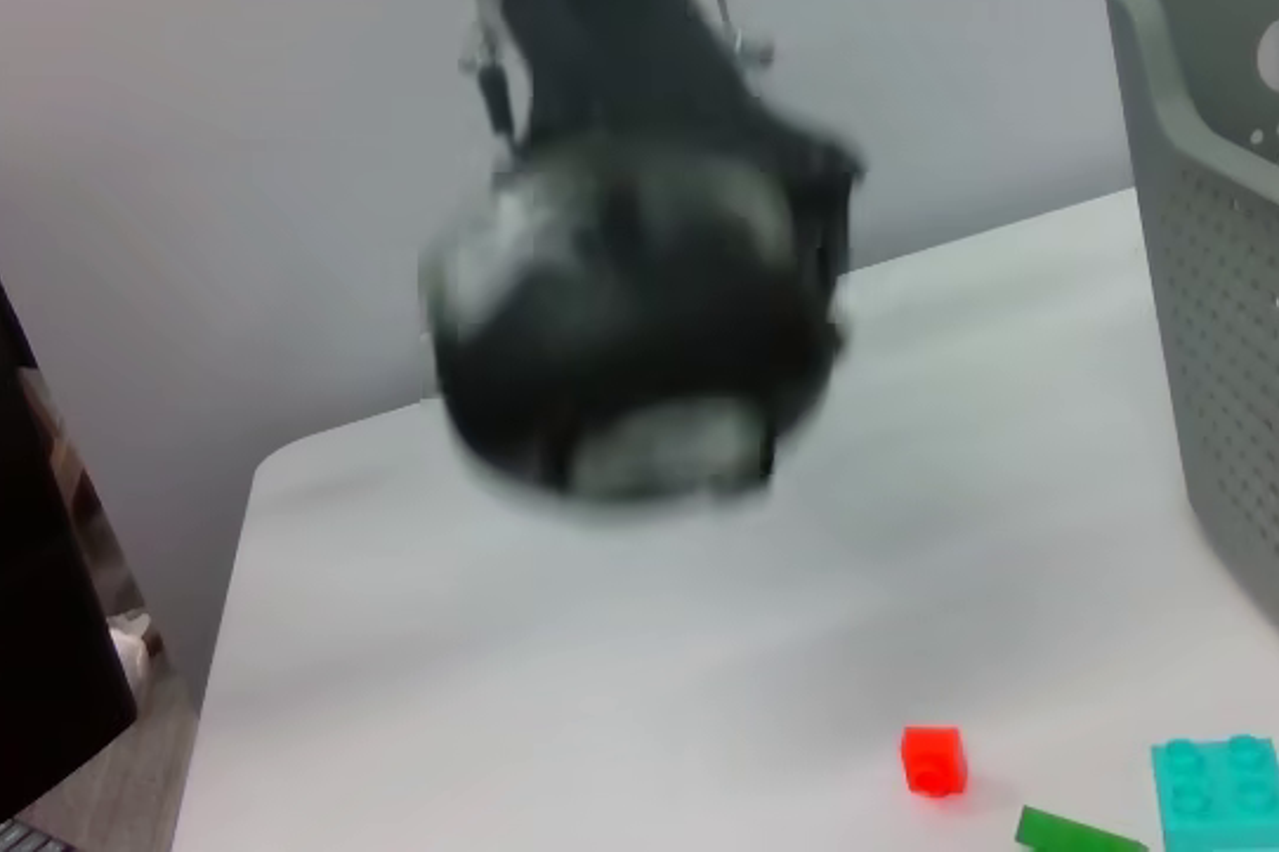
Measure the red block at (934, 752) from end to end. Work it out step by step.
Real size ≈ 1.9 cm
Edges: (934, 728), (934, 796)
Size in the image = 796 − 728 = 68 px
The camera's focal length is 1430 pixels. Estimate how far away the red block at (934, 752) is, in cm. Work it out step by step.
Depth = focal length × real size ÷ size in the image = 1430 × 1.9 ÷ 68 = 40.0 cm
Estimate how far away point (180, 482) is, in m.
0.79
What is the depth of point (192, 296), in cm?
76.4
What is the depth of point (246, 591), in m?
0.62
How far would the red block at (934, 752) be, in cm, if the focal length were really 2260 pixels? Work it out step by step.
Depth = focal length × real size ÷ size in the image = 2260 × 1.9 ÷ 68 = 63.1 cm
